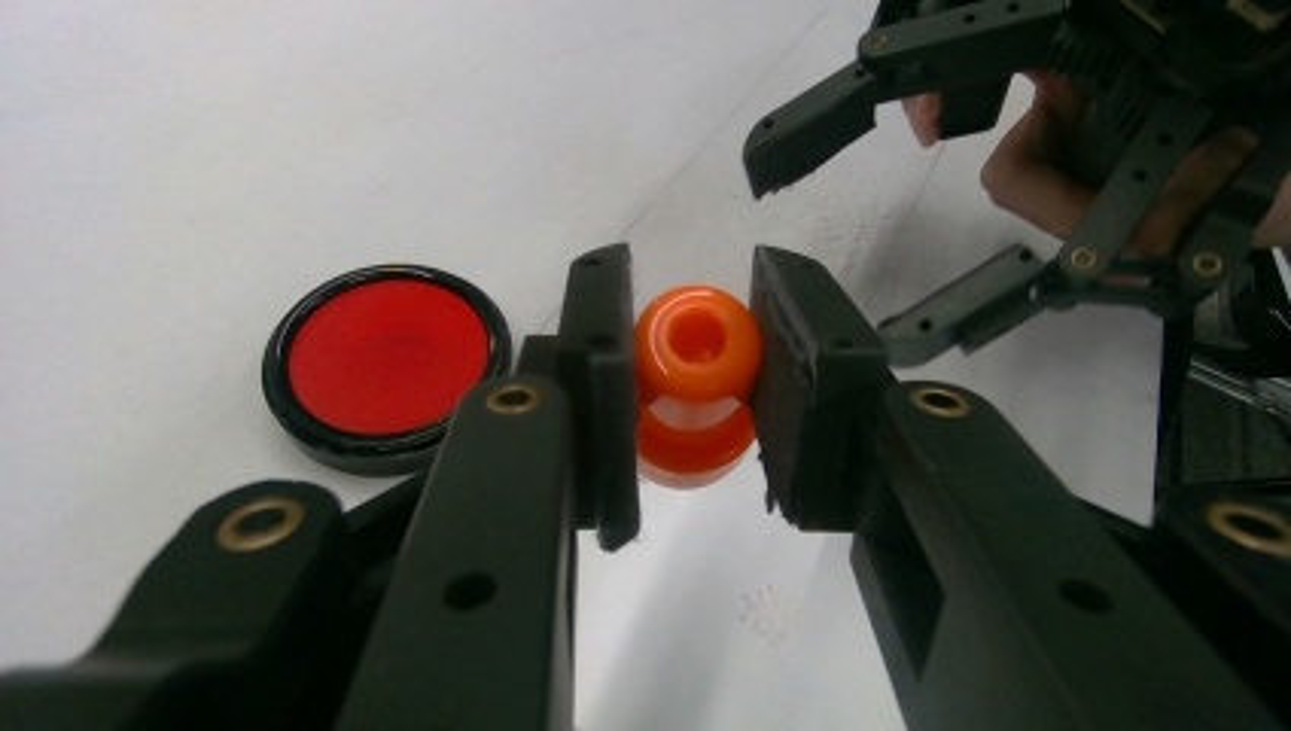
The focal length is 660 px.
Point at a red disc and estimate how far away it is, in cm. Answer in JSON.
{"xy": [388, 360], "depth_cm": 19.0}
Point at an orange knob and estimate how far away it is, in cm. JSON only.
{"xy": [695, 327], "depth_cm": 10.4}
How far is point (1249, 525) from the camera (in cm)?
6.2
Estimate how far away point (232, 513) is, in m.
0.061
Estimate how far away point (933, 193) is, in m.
0.293
